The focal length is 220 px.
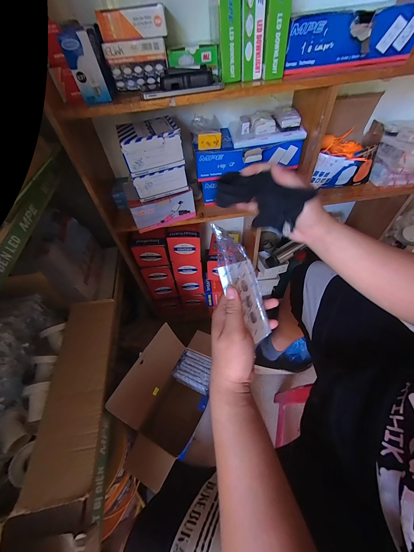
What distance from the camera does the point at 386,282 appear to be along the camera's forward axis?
0.329 m

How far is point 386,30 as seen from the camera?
0.434m

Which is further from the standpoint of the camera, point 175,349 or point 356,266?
point 175,349

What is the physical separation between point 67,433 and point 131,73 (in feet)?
2.275

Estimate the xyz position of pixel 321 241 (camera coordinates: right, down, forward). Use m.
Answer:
(0.181, -0.054, 0.340)

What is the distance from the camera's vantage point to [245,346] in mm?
257

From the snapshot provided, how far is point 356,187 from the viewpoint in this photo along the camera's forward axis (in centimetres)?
70.5

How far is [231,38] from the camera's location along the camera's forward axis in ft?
1.380

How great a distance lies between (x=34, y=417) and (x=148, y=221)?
48.6cm

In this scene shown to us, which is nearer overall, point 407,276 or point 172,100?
point 407,276

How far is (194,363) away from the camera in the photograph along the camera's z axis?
2.544 feet

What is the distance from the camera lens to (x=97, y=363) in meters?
0.399

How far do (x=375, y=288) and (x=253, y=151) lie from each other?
428 millimetres

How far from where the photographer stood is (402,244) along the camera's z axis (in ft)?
2.764

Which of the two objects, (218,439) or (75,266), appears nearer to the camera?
(218,439)

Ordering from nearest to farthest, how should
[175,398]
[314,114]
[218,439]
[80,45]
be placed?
[218,439] < [80,45] < [314,114] < [175,398]

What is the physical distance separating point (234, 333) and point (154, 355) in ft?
1.701

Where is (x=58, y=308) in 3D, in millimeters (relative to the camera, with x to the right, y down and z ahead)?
(-329, 72, 478)

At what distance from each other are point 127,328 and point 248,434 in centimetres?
72.4

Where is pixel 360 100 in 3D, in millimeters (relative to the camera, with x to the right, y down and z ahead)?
(460, -524, 644)

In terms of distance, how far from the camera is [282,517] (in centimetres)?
21.0

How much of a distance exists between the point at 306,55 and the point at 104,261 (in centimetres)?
85.6

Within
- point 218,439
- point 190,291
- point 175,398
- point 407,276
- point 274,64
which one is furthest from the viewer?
point 190,291
